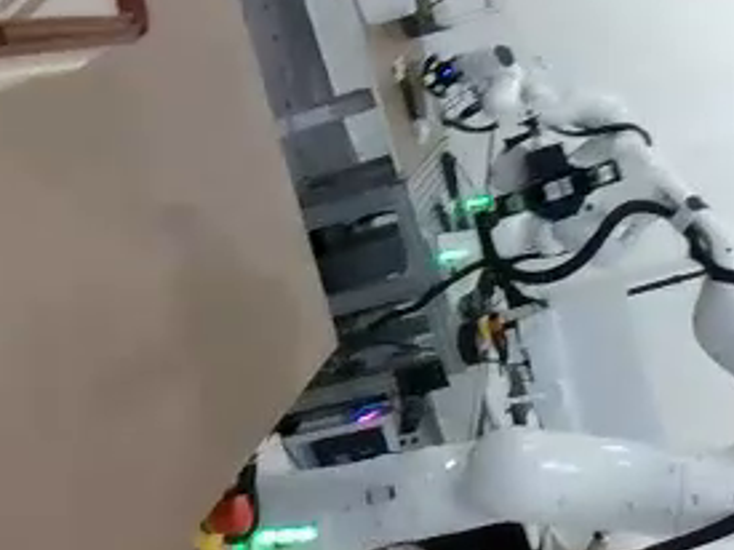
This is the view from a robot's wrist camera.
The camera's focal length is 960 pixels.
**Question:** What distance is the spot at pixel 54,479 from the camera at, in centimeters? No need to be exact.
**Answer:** 62 centimeters

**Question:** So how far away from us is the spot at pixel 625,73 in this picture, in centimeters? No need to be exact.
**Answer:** 440 centimeters

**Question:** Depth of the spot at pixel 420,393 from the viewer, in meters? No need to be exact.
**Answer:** 3.07 meters

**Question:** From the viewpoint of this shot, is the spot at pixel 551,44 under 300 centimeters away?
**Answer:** no

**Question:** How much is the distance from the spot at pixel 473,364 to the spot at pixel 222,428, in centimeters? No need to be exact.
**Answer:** 217 centimeters

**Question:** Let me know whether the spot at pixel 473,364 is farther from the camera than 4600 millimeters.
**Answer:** no

